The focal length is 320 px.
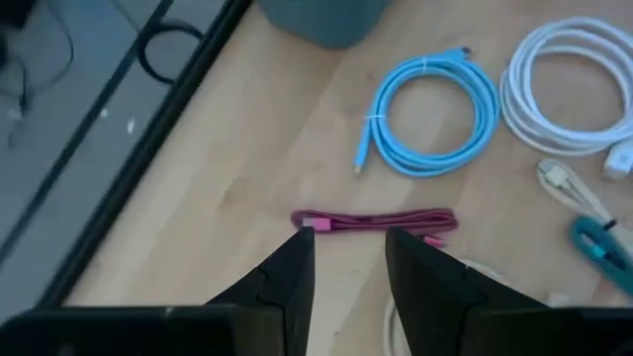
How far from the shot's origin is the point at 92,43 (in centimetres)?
162.2

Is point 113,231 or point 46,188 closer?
point 113,231

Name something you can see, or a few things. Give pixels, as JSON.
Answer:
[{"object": "magenta cable", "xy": [377, 222]}]

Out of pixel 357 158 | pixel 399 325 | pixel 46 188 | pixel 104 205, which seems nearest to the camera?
pixel 399 325

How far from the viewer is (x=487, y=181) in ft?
1.078

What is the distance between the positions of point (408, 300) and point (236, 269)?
300mm

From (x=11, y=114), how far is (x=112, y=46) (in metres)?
0.615

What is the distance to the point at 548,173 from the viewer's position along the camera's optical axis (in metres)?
0.311

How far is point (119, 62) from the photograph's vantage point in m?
1.561

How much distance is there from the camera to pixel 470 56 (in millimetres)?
363

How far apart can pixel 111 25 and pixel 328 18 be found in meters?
1.803

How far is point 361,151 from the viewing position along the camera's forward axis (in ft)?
1.128

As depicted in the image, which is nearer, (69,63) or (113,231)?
(113,231)

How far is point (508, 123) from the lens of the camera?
33.6 cm

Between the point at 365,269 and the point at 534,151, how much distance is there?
21.2 centimetres

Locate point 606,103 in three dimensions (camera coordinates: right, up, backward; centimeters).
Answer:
(29.5, 8.0, -32.5)

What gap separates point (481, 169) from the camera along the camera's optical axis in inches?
13.10

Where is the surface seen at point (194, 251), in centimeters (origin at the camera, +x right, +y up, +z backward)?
(-14.4, -8.1, -36.8)
